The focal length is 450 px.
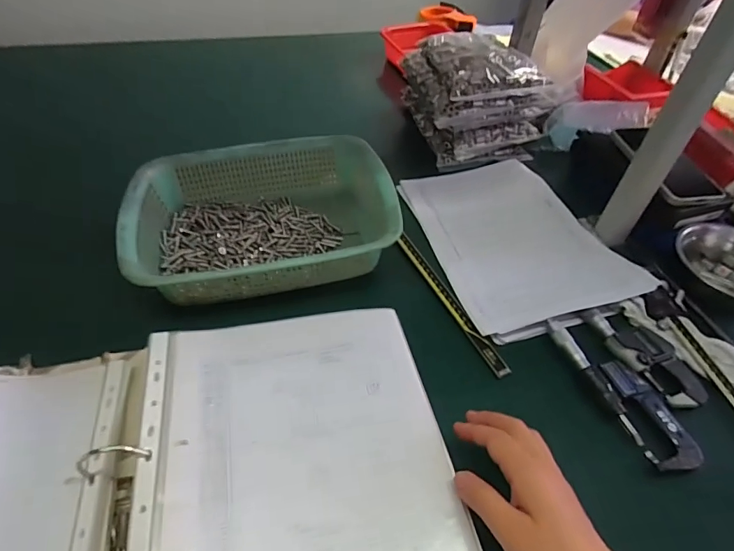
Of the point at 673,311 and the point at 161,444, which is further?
the point at 673,311

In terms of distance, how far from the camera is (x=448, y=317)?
49.7 centimetres

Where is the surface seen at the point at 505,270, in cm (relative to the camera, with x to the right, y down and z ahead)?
(16.7, -0.5, 53.4)

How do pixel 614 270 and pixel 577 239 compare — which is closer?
pixel 614 270

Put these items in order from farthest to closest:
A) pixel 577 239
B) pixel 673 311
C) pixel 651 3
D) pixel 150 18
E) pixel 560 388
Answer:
pixel 150 18 → pixel 651 3 → pixel 577 239 → pixel 673 311 → pixel 560 388

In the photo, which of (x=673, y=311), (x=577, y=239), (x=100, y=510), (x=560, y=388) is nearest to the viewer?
(x=100, y=510)

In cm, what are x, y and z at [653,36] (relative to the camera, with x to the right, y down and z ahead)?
(46.9, -39.0, 72.8)

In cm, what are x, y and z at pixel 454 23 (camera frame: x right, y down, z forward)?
(18.2, -52.5, 92.8)

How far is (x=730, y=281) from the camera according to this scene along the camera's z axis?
0.515 meters

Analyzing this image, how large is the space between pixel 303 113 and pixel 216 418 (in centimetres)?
98.6

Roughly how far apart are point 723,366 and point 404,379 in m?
0.335

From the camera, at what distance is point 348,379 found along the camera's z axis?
391 mm

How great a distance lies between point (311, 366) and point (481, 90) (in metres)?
0.433

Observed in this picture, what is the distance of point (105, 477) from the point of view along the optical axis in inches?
13.61

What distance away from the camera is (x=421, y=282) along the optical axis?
20.73 inches

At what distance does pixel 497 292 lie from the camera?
20.20 inches

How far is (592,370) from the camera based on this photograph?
0.436 metres

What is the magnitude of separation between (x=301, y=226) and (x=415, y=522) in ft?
1.196

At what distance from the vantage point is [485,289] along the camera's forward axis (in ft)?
1.701

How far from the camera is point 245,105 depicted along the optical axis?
113.2 centimetres

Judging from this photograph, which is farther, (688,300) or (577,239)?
(577,239)

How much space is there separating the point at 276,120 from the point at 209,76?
0.616 feet

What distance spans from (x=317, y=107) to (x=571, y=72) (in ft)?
2.215
